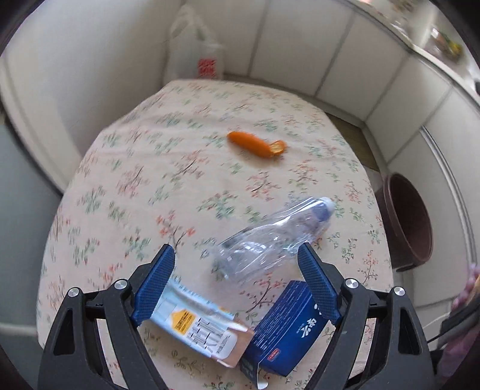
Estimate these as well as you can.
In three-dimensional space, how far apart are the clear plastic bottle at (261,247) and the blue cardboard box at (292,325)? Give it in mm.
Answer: The estimated distance from the blue cardboard box at (292,325) to the clear plastic bottle at (261,247) is 94 mm.
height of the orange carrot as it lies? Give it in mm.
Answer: The orange carrot rises 23 mm from the table.
